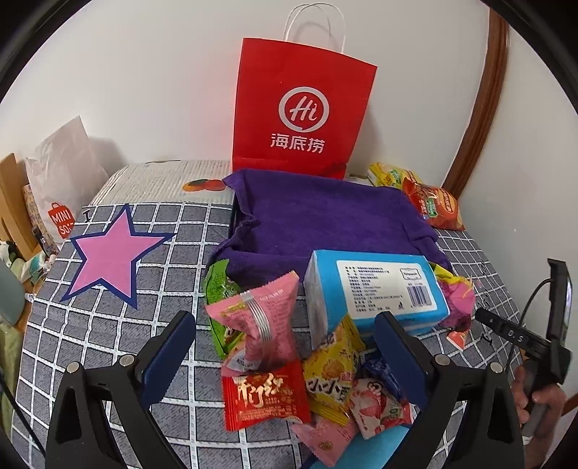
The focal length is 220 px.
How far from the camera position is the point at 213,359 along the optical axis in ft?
0.600

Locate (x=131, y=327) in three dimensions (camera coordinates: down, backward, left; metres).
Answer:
(0.080, -0.181, 0.159)

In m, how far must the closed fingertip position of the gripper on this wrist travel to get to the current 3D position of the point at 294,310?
0.112

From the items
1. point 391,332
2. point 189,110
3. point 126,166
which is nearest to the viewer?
point 391,332

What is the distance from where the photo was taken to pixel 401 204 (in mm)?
398

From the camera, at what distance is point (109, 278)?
0.699 feet

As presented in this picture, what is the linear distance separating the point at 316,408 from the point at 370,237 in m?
0.275

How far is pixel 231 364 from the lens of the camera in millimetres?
171

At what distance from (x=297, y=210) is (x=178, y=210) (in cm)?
19.1

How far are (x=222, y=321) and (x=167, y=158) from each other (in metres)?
0.451

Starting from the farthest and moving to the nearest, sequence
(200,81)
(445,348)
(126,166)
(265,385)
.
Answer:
(126,166) → (200,81) → (445,348) → (265,385)

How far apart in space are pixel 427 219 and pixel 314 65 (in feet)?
1.192

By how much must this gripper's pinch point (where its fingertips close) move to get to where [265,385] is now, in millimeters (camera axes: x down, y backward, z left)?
(74, -24, 15)

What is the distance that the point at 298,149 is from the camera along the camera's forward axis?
1.223ft

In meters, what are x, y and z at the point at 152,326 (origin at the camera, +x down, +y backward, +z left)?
(0.078, -0.188, 0.135)

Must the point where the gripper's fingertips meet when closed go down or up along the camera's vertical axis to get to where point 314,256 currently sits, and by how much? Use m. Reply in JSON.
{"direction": "up", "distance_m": 0.028}

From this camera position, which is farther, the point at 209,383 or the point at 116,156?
the point at 116,156

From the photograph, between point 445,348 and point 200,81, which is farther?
point 200,81

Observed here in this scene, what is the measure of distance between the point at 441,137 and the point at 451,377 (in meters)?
0.718

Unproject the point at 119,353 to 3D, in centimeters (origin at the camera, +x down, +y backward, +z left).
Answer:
(10.3, -15.8, 16.6)

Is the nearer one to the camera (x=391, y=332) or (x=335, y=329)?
(x=391, y=332)

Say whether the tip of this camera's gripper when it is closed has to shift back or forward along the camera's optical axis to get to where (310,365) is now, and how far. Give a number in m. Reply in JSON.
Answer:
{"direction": "forward", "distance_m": 0.032}

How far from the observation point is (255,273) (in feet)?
0.796

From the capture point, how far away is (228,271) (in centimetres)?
23.6

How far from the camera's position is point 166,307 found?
0.209m

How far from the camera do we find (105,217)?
27.4 cm

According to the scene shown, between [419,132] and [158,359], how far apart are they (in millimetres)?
700
